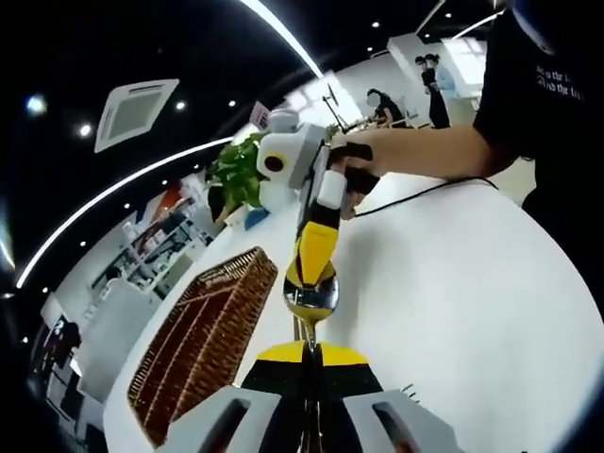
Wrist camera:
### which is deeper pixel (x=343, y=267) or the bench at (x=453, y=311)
Pixel (x=343, y=267)

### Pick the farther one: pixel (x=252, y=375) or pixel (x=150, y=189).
Pixel (x=150, y=189)

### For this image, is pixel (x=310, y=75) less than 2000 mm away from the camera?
No

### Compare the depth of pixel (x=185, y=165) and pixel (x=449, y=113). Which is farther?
Pixel (x=185, y=165)

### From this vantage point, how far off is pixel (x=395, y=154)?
237 mm

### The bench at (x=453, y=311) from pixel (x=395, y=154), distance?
212 mm

